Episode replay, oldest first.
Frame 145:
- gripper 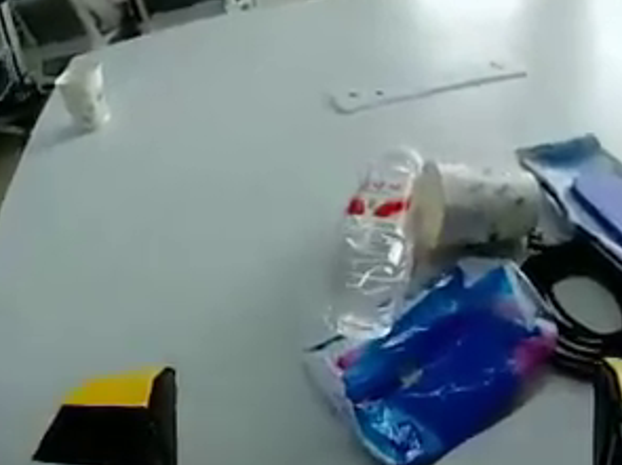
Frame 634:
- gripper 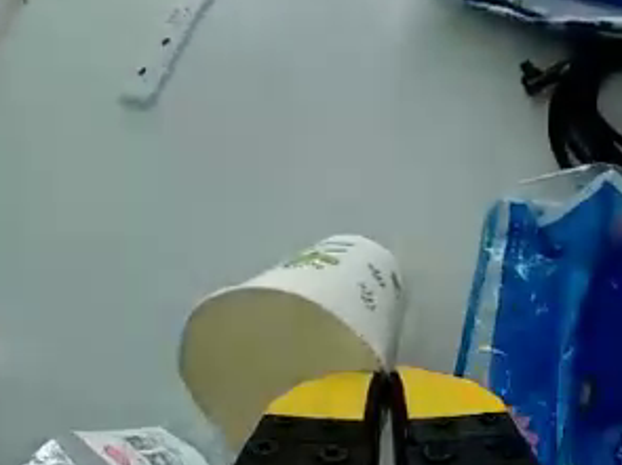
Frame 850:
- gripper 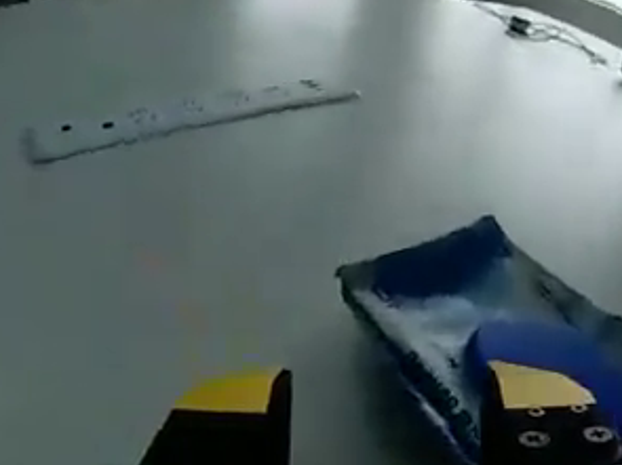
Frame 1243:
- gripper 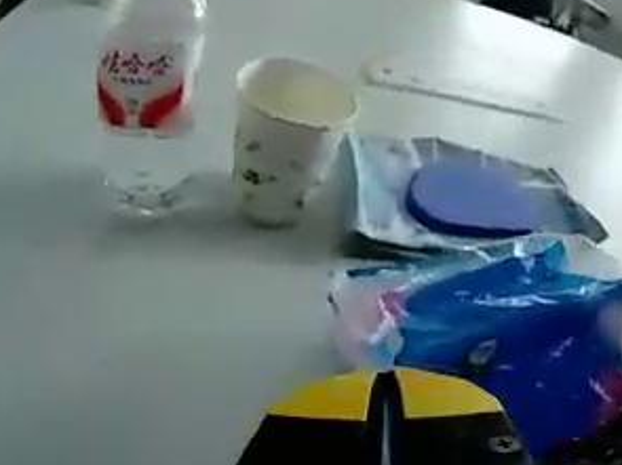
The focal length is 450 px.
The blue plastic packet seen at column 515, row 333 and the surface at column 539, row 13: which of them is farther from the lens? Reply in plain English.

Between the surface at column 539, row 13 and the blue plastic packet seen at column 515, row 333, the one that lies farther from the camera is the surface at column 539, row 13.

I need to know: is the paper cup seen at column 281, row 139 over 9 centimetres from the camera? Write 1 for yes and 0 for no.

1

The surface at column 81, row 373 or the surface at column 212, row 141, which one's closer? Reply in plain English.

Looking at the surface at column 212, row 141 and the surface at column 81, row 373, what sits nearer the lens is the surface at column 81, row 373.

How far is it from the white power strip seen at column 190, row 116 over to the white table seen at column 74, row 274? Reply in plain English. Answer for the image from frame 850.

The Euclidean distance from the white power strip seen at column 190, row 116 to the white table seen at column 74, row 274 measures 17.4 centimetres.

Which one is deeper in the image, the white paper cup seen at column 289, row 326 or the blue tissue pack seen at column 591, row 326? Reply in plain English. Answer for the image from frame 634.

Comparing the white paper cup seen at column 289, row 326 and the blue tissue pack seen at column 591, row 326, the more distant object is the blue tissue pack.

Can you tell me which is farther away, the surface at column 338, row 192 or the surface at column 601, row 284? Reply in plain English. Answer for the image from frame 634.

Of the surface at column 338, row 192 and the surface at column 601, row 284, the one farther from the camera is the surface at column 338, row 192.

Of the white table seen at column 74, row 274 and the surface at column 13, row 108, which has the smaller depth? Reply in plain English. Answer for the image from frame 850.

Between the white table seen at column 74, row 274 and the surface at column 13, row 108, the one closer to the camera is the white table seen at column 74, row 274.

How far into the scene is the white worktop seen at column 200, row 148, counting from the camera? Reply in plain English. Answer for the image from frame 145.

In camera coordinates, the white worktop seen at column 200, row 148 has a depth of 48.8 centimetres.

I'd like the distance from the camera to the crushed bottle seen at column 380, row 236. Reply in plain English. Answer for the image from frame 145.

Measured from the camera, the crushed bottle seen at column 380, row 236 is 28.3 centimetres away.

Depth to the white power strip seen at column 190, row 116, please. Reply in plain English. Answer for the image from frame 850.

As far as I can tell, the white power strip seen at column 190, row 116 is 32.5 centimetres from the camera.

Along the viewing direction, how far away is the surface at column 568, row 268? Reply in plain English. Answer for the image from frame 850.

The camera sees the surface at column 568, row 268 at a depth of 24.1 centimetres.

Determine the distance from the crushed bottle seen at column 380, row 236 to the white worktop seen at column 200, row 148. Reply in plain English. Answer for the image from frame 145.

Measured point to point, the crushed bottle seen at column 380, row 236 and the white worktop seen at column 200, row 148 are 28.3 centimetres apart.

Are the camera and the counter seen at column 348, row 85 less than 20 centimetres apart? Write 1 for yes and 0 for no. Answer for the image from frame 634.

0

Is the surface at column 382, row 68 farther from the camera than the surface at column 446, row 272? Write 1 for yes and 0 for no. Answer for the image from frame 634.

1

